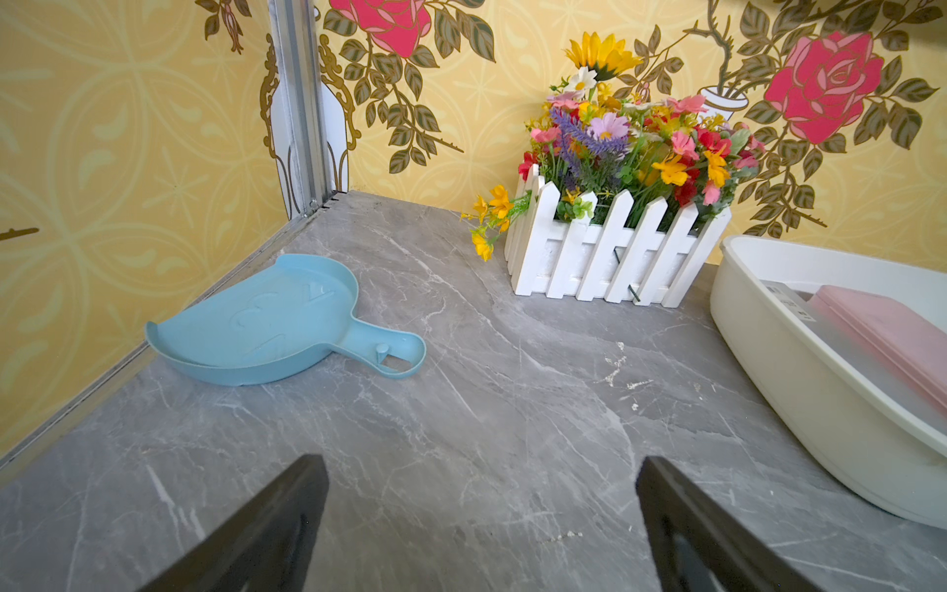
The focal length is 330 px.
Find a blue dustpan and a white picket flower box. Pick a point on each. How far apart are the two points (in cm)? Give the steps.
Blue dustpan: pixel (248, 338), depth ≈ 26.1 cm
White picket flower box: pixel (560, 257), depth ≈ 34.0 cm
Difference in the image plane ≈ 27.5 cm
Depth difference = 34.0 - 26.1 = 7.9 cm
Straight-line distance = √(difference in the image plane² + depth difference²) = √(27.5² + 7.9²) = 28.6 cm
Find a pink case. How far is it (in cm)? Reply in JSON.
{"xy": [856, 311], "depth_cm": 32.8}
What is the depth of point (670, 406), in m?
0.276
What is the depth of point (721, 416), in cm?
27.7
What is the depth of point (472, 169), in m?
0.499
